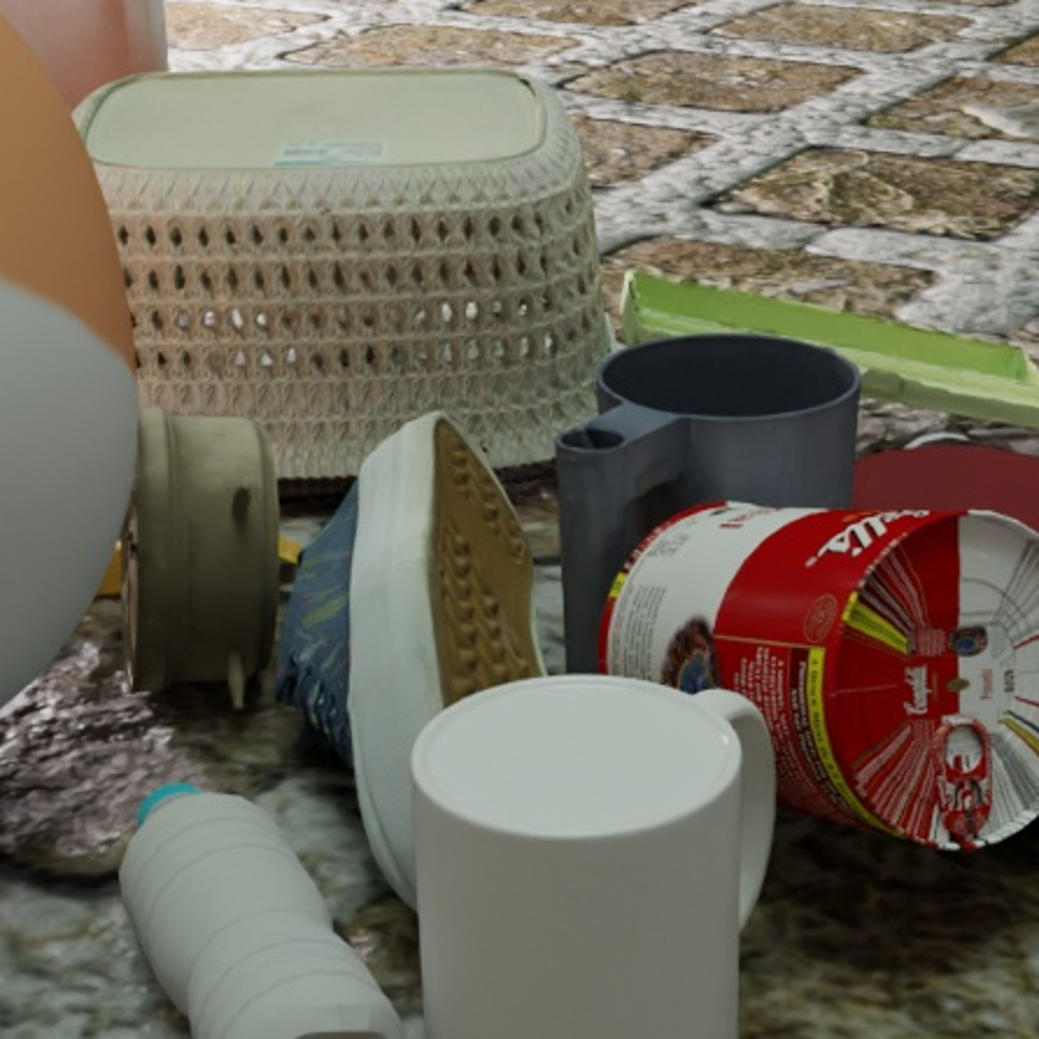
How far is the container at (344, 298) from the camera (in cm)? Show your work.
Opposite edges: (120, 261), (599, 261)
True size ≈ 19.6 cm
Size in the image = 599 - 120 = 479 px
Focal length ≈ 2140 px
Depth = focal length * true size / size in the image = 2140 * 19.6 / 479 = 87.6 cm
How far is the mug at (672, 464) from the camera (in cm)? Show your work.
Opposite edges: (598, 377), (598, 670)
True size ≈ 9.3 cm
Size in the image = 670 - 377 = 293 px
Depth = focal length * true size / size in the image = 2140 * 9.3 / 293 = 67.9 cm
